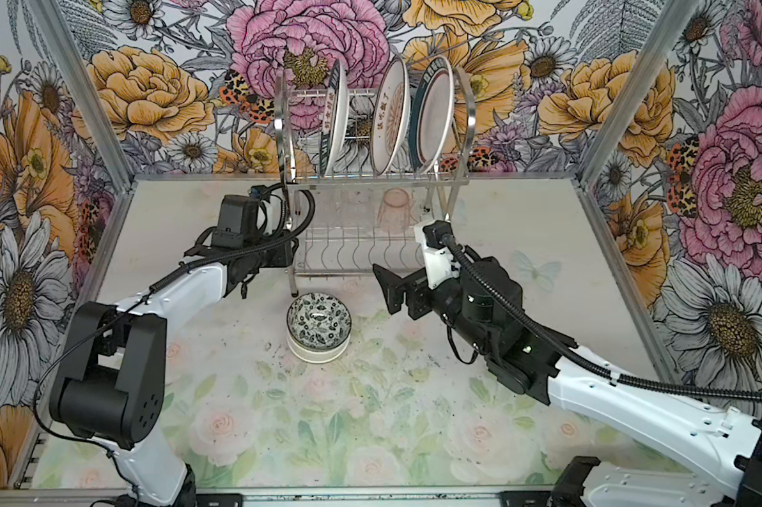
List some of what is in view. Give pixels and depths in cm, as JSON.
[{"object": "pink drinking glass", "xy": [393, 211], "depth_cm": 102.6}, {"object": "cream white bowl", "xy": [330, 354], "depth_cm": 85.4}, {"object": "pink patterned bowl", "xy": [317, 320], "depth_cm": 92.4}, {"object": "green rimmed plate", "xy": [434, 109], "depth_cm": 90.6}, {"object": "red patterned plate", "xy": [386, 110], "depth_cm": 90.2}]
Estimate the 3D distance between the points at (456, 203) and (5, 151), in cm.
80.5
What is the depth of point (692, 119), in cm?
92.6
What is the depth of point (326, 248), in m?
1.040
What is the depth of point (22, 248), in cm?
87.9
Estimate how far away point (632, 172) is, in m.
1.116
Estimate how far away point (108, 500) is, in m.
0.746
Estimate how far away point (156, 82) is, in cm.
107.9
